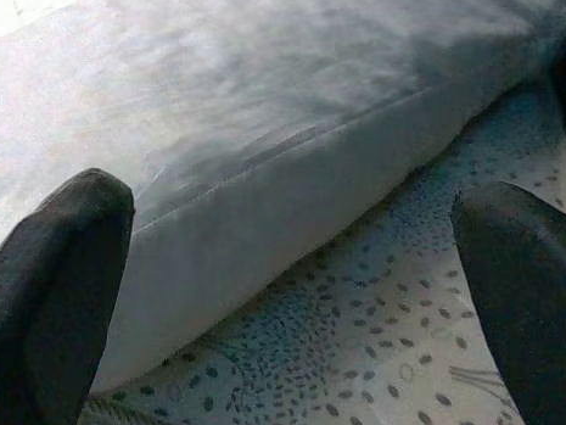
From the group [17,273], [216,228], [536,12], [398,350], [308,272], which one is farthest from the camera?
[536,12]

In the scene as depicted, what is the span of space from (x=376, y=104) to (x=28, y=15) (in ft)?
2.134

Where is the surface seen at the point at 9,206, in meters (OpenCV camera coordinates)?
(-0.125, -0.003, 0.219)

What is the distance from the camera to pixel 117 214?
0.086m

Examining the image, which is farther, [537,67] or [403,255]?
[537,67]

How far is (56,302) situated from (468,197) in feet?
0.245

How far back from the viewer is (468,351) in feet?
1.025

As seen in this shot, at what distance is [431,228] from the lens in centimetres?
38.0

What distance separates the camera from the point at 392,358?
0.309 meters

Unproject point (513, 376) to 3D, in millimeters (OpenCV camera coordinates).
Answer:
(39, 27, 87)

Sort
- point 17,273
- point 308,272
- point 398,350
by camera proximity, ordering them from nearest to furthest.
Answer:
point 17,273 < point 398,350 < point 308,272

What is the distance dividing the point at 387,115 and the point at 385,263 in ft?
0.354

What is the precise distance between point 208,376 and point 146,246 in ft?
0.396

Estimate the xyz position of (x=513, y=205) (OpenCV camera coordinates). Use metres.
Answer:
(0.039, -0.001, 0.085)

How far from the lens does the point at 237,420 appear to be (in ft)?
0.937

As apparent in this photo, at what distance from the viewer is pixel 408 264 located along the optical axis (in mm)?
359

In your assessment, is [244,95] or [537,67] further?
[537,67]

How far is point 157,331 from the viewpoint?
0.769ft

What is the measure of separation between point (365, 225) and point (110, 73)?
0.218 m

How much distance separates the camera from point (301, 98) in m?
0.288

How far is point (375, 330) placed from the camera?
323 millimetres

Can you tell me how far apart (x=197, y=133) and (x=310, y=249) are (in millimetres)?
100
